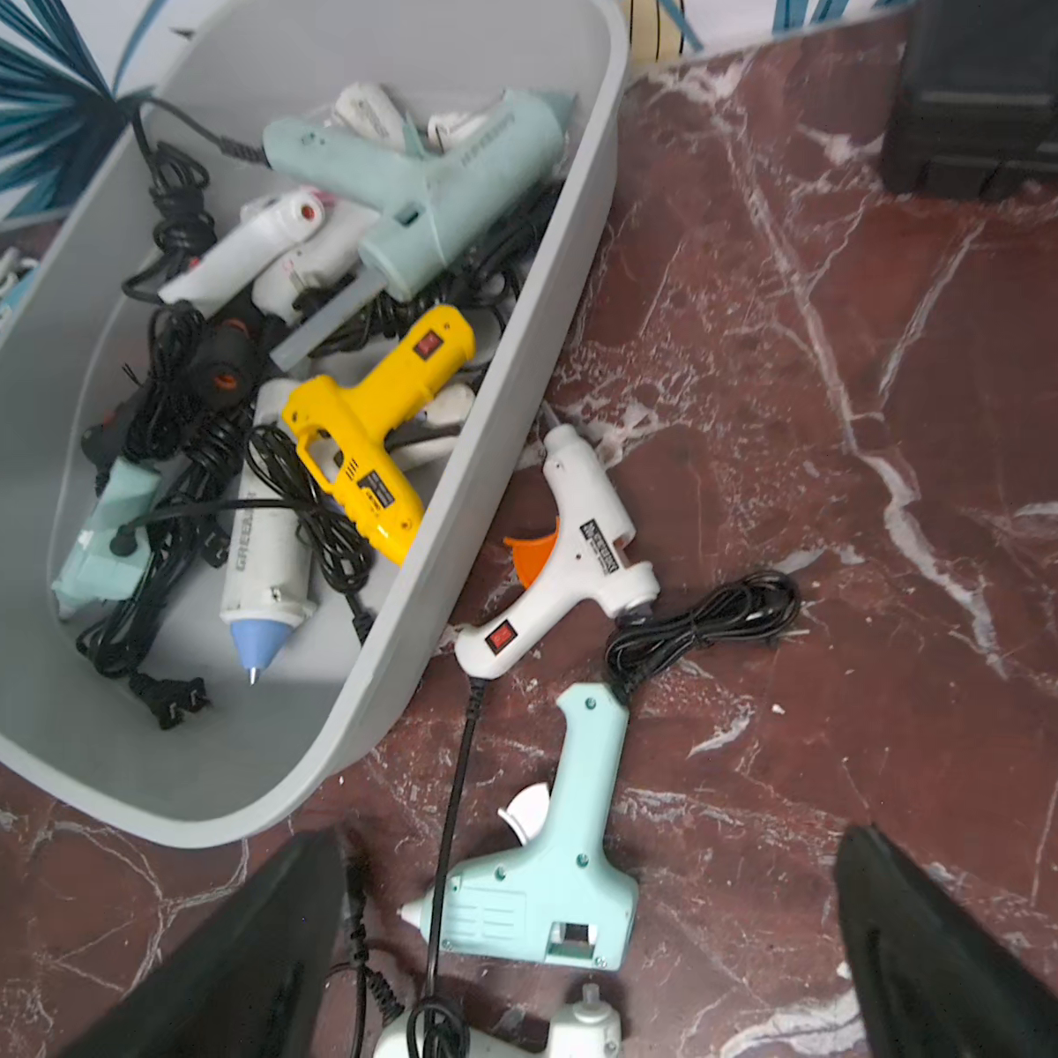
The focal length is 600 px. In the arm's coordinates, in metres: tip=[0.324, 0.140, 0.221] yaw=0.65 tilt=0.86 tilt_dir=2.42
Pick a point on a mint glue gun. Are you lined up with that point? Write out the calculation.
Mint glue gun: pixel (541, 901)
Spot straight below the gripper: (684, 802)
Error right in the picture ≈ -0.063 m
Error up in the picture ≈ -0.039 m
Picture right, in the arm's axes = (cos(yaw), sin(yaw)) = (cos(0.65), sin(0.65)) = (0.796, 0.605)
Picture up, in the arm's axes = (-sin(yaw), cos(yaw)) = (-0.605, 0.796)
Move = error right × picture right + error up × picture up = -0.063 × (0.796, 0.605) + (-0.039) × (-0.605, 0.796) = (-0.027, -0.069) m
Goal = tip + move = (0.324, 0.140) + (-0.027, -0.069) = (0.297, 0.071) m
Distance to move = √((-0.027)² + (-0.069)²) = 0.074 m
Lined up (within 0.02 m)? 0.074 ≥ 0.02, so no
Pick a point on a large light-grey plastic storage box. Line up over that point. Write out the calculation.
Large light-grey plastic storage box: pixel (48, 692)
Spot straight below the gripper: (684, 802)
Error right in the picture ≈ -0.336 m
Error up in the picture ≈ 0.047 m
Picture right, in the arm's axes = (cos(yaw), sin(yaw)) = (cos(0.65), sin(0.65)) = (0.796, 0.605)
Picture up, in the arm's axes = (-sin(yaw), cos(yaw)) = (-0.605, 0.796)
Move = error right × picture right + error up × picture up = -0.336 × (0.796, 0.605) + 0.047 × (-0.605, 0.796) = (-0.296, -0.166) m
Goal = tip + move = (0.324, 0.140) + (-0.296, -0.166) = (0.028, -0.026) m
Distance to move = √((-0.296)² + (-0.166)²) = 0.339 m
Lined up to begin with (within 0.02 m)? 0.339 ≥ 0.02, so no
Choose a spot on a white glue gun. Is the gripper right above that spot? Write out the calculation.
White glue gun: pixel (571, 567)
Spot straight below the gripper: (684, 802)
Error right in the picture ≈ -0.051 m
Error up in the picture ≈ 0.104 m
Picture right, in the arm's axes = (cos(yaw), sin(yaw)) = (cos(0.65), sin(0.65)) = (0.796, 0.605)
Picture up, in the arm's axes = (-sin(yaw), cos(yaw)) = (-0.605, 0.796)
Move = error right × picture right + error up × picture up = -0.051 × (0.796, 0.605) + 0.104 × (-0.605, 0.796) = (-0.104, 0.052) m
Goal = tip + move = (0.324, 0.140) + (-0.104, 0.052) = (0.220, 0.192) m
Distance to move = √((-0.104)² + 0.052²) = 0.116 m
Lined up (within 0.02 m)? 0.116 ≥ 0.02, so no
